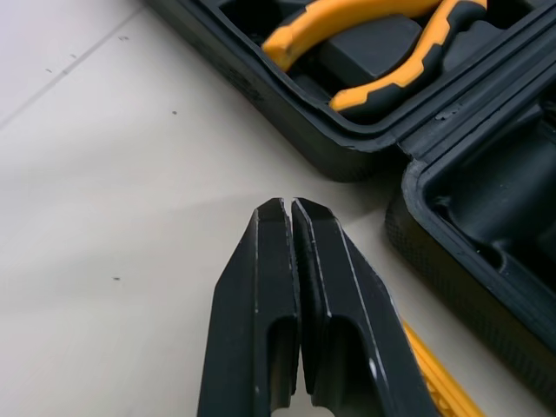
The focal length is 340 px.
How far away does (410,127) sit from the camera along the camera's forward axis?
0.112m

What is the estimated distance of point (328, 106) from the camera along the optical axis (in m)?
0.118

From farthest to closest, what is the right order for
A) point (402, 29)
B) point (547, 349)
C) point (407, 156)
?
point (402, 29) → point (407, 156) → point (547, 349)

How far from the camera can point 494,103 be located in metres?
0.119

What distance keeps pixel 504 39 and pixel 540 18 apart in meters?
0.020

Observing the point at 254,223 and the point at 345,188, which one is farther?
the point at 345,188

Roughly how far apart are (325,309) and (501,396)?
8.2 cm

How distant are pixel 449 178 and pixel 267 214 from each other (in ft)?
0.238

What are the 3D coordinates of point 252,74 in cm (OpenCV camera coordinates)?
(-1.0, -5.0, 12.6)

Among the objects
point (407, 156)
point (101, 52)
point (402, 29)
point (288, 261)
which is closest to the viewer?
point (288, 261)

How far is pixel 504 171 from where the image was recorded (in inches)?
5.01

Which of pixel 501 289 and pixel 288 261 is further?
pixel 501 289

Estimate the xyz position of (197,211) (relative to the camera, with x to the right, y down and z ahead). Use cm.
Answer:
(-2.9, 0.1, 12.5)

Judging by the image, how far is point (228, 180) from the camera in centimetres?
12.9

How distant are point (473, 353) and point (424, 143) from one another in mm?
68

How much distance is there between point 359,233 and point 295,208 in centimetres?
4.1

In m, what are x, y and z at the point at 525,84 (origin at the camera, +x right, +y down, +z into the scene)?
(0.090, -0.045, 0.123)

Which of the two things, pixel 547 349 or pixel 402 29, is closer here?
pixel 547 349

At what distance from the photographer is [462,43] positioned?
5.45 inches

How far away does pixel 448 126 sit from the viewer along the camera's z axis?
11.4 centimetres

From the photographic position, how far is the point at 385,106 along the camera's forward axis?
0.398 feet

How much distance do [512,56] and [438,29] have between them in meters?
0.031

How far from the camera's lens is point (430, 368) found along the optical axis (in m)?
0.093
